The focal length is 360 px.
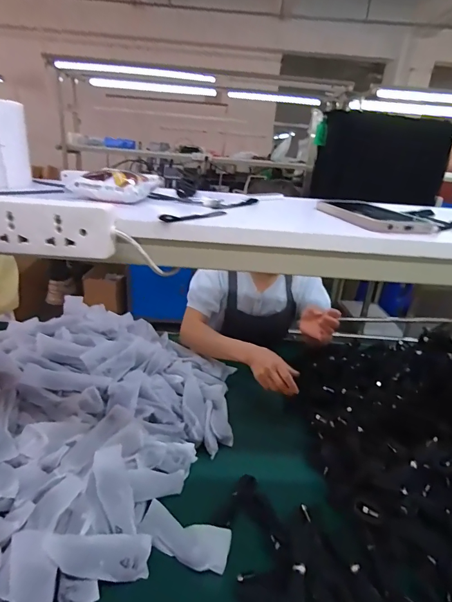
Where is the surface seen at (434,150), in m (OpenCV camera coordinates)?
(1.011, -0.733, 1.749)

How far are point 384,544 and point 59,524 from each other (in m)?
0.471

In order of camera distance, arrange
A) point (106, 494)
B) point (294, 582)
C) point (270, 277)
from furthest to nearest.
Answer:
point (270, 277)
point (106, 494)
point (294, 582)

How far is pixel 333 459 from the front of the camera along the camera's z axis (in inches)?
26.17

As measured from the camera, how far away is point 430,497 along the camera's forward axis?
60.6cm

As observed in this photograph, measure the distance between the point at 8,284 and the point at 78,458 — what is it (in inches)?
38.91

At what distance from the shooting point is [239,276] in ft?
3.414

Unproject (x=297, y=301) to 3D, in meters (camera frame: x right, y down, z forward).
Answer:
(0.209, 0.001, 1.060)

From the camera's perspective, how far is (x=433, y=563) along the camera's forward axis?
513 millimetres

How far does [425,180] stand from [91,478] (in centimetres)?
198.2

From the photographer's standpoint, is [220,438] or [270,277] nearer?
[220,438]

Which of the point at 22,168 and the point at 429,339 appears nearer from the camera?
the point at 22,168

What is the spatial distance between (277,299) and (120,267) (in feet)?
5.784

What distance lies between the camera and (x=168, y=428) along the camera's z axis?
0.692m

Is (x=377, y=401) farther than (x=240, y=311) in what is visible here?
No

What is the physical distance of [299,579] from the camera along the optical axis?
1.599 feet

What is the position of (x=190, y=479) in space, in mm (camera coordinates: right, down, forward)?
(-64, 324, 652)

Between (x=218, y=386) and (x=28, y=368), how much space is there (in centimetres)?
39.2

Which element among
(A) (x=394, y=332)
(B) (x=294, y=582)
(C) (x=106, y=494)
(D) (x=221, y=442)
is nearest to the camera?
(B) (x=294, y=582)

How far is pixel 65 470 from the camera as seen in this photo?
1.826 feet

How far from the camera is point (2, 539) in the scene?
47.4 cm

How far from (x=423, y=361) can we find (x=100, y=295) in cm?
227.3

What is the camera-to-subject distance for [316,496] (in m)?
0.604
